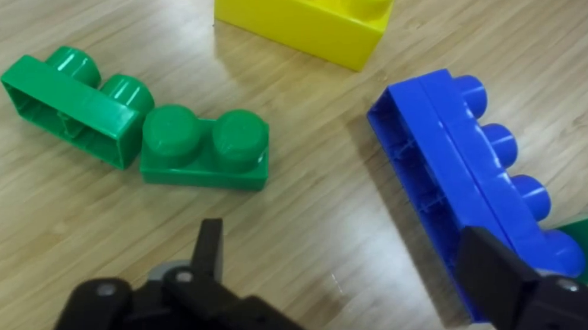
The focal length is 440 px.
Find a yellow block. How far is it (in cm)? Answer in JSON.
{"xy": [295, 16], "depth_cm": 23.6}
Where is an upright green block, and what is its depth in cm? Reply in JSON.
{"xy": [206, 173], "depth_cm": 20.7}
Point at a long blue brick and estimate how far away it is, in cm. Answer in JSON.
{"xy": [449, 165], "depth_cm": 21.0}
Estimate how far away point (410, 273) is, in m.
0.224
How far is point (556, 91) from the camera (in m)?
0.276
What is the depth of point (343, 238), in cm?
22.5
